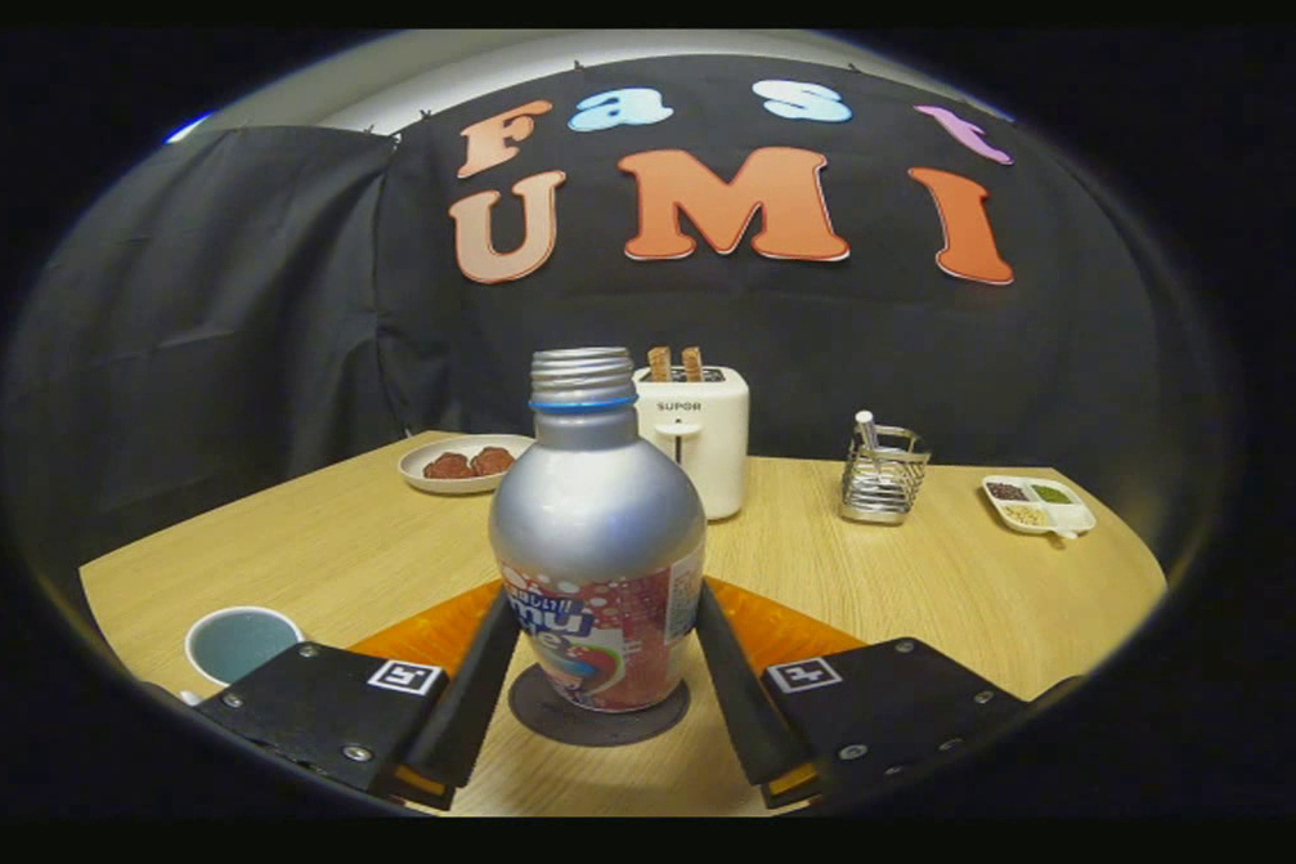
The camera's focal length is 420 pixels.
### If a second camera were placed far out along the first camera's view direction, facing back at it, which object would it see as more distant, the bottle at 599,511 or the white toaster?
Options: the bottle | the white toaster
the bottle

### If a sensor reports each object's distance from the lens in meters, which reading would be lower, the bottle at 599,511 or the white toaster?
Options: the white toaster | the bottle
the bottle

